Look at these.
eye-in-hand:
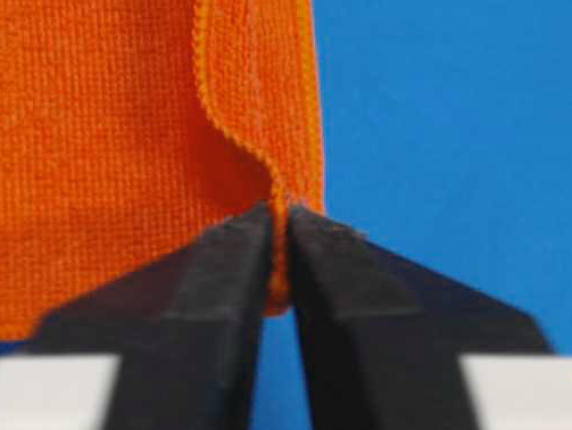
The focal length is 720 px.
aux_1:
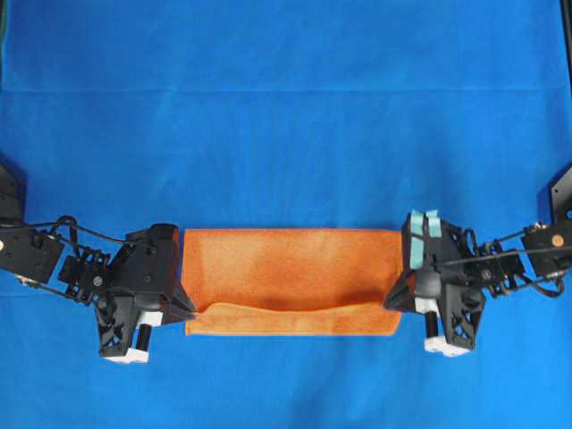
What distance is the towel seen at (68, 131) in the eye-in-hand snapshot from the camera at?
17.8 cm
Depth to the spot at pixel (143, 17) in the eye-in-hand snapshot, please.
18.3 cm
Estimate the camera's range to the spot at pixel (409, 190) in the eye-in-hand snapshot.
20.0 cm
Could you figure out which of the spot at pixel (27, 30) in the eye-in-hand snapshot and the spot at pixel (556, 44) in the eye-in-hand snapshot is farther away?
the spot at pixel (556, 44) in the eye-in-hand snapshot
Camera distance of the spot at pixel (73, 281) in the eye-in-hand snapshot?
17.6 cm
